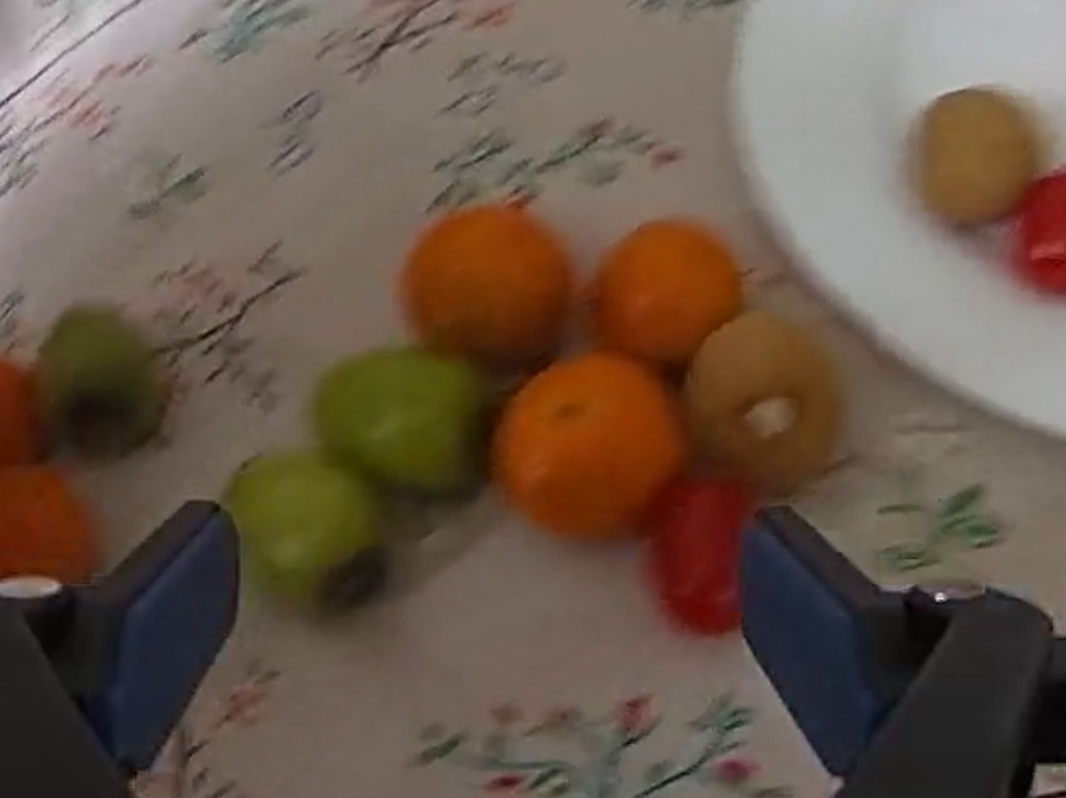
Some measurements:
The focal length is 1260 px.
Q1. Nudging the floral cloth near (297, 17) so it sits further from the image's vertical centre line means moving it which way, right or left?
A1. left

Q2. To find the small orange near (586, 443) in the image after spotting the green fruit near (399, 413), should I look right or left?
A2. right

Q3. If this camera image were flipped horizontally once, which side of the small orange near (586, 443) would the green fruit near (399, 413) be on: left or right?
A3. right

